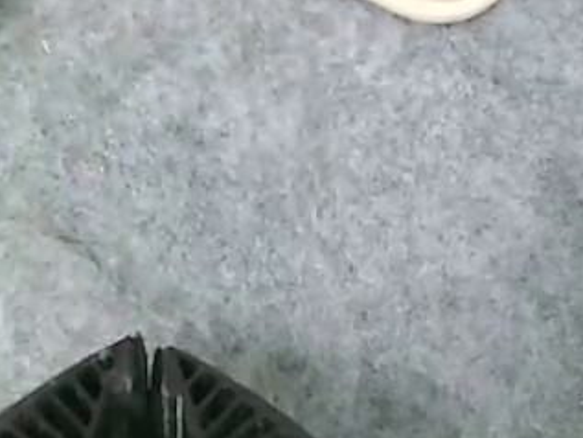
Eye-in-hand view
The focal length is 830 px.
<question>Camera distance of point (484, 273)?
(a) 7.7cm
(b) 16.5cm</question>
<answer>(b) 16.5cm</answer>
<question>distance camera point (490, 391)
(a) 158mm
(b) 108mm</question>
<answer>(a) 158mm</answer>
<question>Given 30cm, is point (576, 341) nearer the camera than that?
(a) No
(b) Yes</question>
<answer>(b) Yes</answer>
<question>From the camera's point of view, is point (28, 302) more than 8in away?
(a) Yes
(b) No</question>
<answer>(b) No</answer>
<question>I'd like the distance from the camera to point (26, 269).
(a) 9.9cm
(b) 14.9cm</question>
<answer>(b) 14.9cm</answer>
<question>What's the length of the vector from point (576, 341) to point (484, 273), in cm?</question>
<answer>2.1cm</answer>
